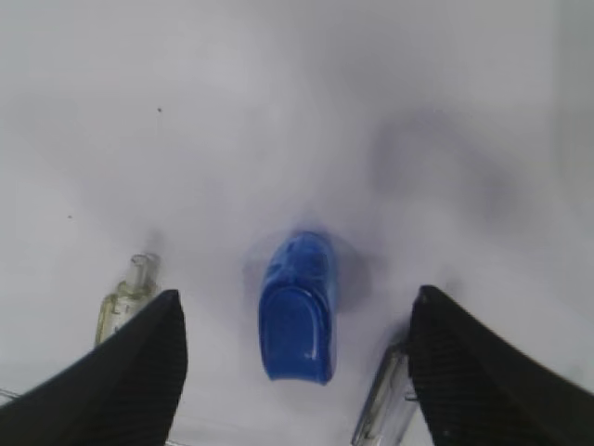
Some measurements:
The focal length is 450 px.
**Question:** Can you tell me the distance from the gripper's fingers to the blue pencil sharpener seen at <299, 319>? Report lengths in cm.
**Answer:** roughly 0.8cm

